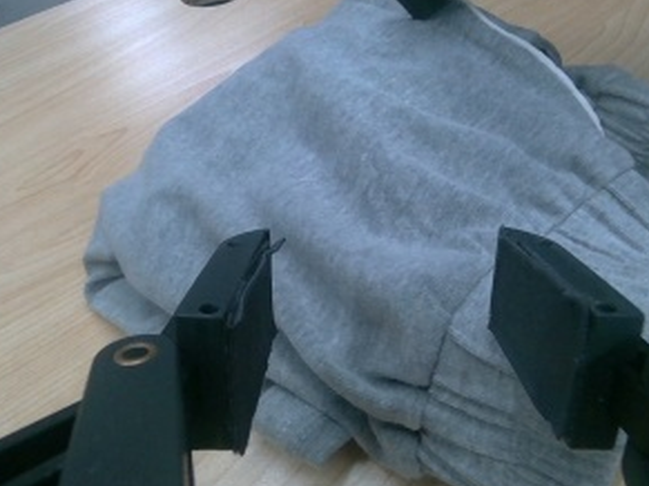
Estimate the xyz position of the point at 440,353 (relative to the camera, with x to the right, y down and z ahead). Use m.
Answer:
(0.027, 0.026, 0.113)

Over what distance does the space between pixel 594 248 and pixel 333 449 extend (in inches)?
3.54

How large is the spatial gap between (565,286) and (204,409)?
5.9 centimetres

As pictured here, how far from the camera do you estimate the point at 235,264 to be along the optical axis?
0.087 meters

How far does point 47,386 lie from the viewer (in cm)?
17.1

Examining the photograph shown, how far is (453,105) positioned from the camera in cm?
17.6

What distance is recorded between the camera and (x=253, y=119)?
19.3 cm

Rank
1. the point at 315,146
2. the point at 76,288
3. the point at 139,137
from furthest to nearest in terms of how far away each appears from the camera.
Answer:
the point at 139,137 → the point at 76,288 → the point at 315,146

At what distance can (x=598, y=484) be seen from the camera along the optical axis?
94 millimetres

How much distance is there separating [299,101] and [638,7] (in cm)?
26.5

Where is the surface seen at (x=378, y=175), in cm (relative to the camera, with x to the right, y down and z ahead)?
(1.8, -2.3, 16.1)

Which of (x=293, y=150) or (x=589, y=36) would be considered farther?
(x=589, y=36)

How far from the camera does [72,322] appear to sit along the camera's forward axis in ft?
0.614

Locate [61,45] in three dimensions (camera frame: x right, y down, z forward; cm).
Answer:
(-18.1, -13.6, 33.2)

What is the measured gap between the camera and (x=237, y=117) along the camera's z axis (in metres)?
0.195

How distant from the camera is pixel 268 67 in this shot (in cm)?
20.3

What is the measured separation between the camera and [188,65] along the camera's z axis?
0.303 meters

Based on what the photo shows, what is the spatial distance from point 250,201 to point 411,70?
81mm

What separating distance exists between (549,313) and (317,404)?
0.085m

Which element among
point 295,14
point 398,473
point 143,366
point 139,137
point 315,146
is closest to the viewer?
point 143,366

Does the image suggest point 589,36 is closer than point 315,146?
No

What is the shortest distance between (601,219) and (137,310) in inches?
6.25

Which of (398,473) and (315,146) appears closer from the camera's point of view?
(398,473)
